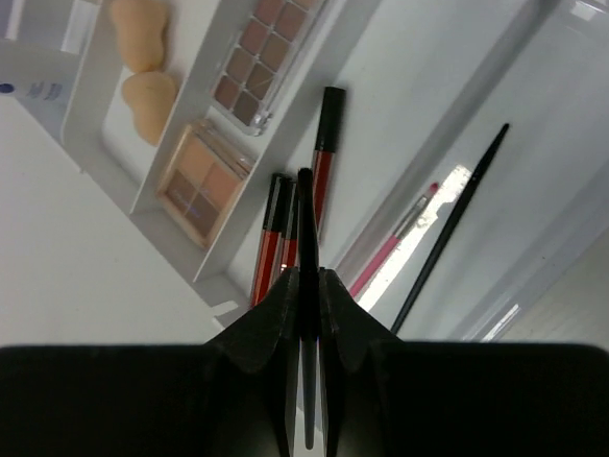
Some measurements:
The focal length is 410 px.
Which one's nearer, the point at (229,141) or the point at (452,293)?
The point at (452,293).
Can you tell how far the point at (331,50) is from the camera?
About 23.0 cm.
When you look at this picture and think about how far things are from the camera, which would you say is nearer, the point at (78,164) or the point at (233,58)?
The point at (233,58).
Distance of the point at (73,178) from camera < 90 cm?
Yes.
